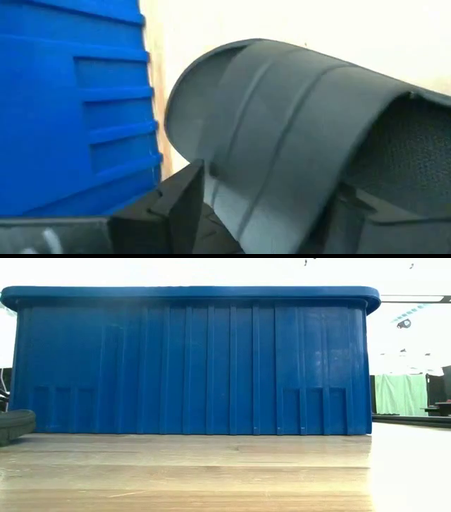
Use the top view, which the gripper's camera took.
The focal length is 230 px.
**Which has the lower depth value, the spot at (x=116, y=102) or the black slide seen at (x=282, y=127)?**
the black slide seen at (x=282, y=127)

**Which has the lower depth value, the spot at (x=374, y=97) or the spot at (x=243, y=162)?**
the spot at (x=374, y=97)

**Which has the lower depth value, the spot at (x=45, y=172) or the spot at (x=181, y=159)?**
the spot at (x=45, y=172)

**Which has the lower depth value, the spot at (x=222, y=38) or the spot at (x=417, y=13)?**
the spot at (x=417, y=13)

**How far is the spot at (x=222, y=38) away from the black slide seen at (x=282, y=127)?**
0.10m

